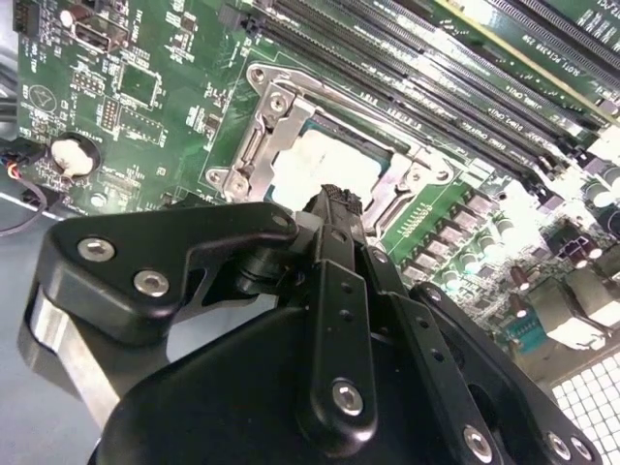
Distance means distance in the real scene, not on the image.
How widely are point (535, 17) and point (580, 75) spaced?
3.4cm

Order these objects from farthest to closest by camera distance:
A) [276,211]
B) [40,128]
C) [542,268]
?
[542,268] > [40,128] > [276,211]

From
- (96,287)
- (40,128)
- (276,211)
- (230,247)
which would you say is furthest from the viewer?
(40,128)

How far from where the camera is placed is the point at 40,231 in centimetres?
19.9

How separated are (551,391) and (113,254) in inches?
9.22

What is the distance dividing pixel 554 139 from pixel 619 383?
0.399 feet

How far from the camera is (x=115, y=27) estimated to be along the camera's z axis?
0.503ft

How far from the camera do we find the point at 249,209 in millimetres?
106

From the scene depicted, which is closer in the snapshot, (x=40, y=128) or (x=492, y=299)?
(x=40, y=128)

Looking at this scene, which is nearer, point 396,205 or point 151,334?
point 151,334

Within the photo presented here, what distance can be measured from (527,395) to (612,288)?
13.8 centimetres

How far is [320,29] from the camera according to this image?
0.145 meters

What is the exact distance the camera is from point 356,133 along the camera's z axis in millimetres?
166

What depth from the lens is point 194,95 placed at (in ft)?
0.550

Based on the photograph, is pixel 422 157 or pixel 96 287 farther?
pixel 422 157

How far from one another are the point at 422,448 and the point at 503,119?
13.9cm

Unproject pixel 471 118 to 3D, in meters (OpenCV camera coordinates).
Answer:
(0.069, -0.047, 0.161)

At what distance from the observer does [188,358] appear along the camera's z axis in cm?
6.5

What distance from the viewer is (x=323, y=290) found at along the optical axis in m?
0.087

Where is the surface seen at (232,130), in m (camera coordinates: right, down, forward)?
(-0.035, -0.046, 0.176)

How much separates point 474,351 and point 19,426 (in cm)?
16.1

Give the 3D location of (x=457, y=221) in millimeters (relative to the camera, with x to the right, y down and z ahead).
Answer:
(73, -5, 187)

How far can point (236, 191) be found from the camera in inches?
7.43
